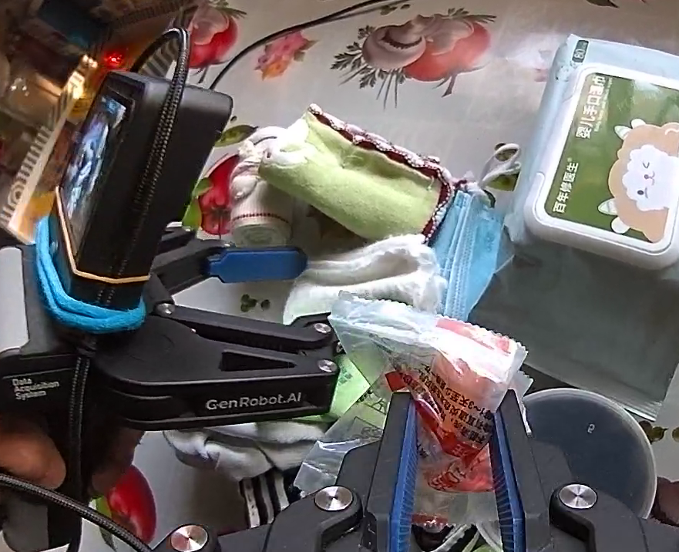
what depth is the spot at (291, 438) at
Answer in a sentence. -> The picture puts the spot at (291, 438) at a depth of 207 millimetres.
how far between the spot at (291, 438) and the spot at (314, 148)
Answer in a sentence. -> The distance from the spot at (291, 438) to the spot at (314, 148) is 156 millimetres.
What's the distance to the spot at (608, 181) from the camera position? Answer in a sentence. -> As far as I can tell, the spot at (608, 181) is 159 millimetres from the camera.
